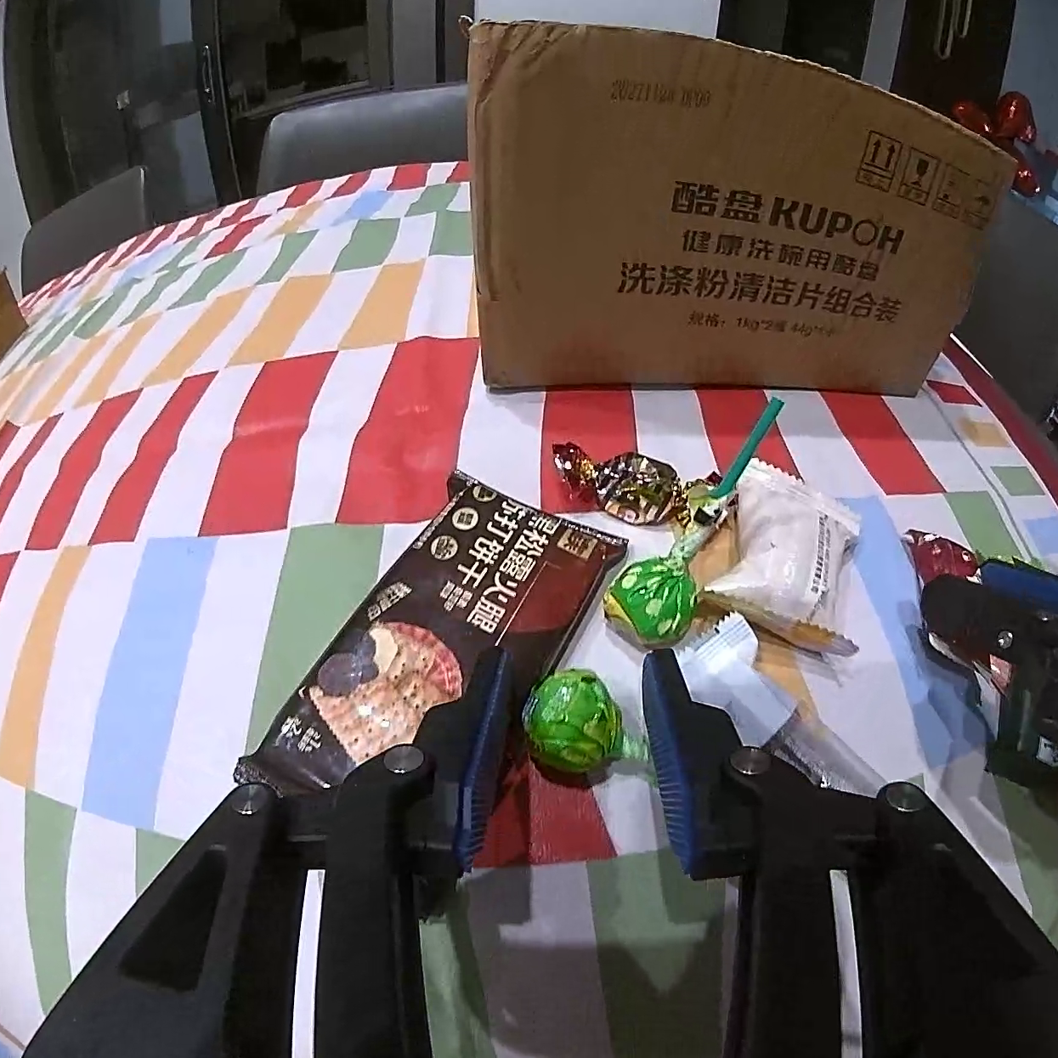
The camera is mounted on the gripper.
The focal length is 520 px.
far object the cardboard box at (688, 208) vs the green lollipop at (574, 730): the cardboard box
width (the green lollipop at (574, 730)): 2.3 cm
